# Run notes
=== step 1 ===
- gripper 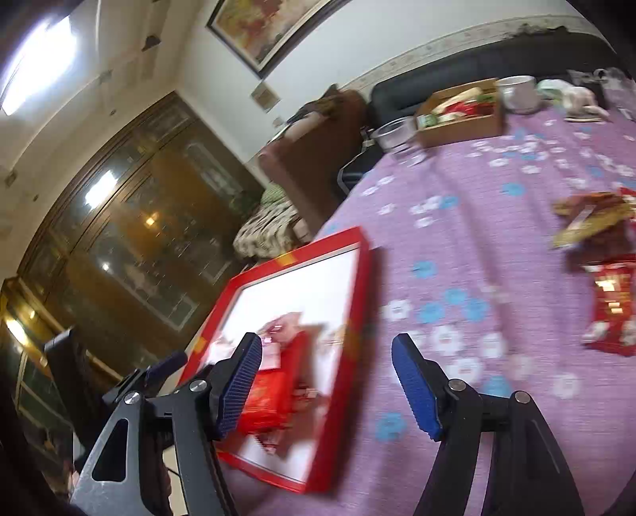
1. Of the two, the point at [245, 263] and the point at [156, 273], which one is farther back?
The point at [245, 263]
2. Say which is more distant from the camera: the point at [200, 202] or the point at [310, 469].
The point at [200, 202]
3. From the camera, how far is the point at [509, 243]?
0.16 metres
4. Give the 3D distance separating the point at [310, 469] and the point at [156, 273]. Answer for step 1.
2.96 metres
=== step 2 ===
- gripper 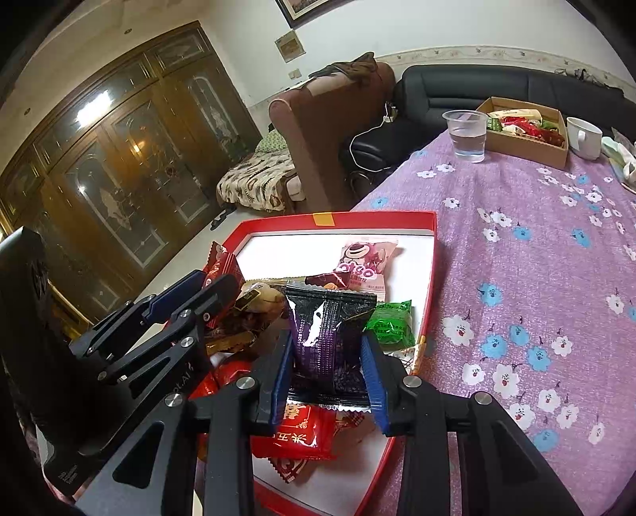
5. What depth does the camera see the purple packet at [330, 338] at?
0.11 metres
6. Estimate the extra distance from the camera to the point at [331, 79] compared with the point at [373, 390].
0.91 metres
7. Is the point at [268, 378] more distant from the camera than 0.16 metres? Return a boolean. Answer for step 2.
False
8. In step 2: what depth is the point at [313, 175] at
1.23 metres
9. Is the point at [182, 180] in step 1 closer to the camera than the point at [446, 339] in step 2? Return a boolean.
False
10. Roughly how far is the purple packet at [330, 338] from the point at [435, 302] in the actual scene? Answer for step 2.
0.11 metres
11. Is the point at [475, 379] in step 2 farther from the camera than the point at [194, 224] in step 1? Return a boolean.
False
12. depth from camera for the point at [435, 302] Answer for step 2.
0.18 metres
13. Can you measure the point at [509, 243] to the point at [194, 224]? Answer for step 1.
3.07 metres
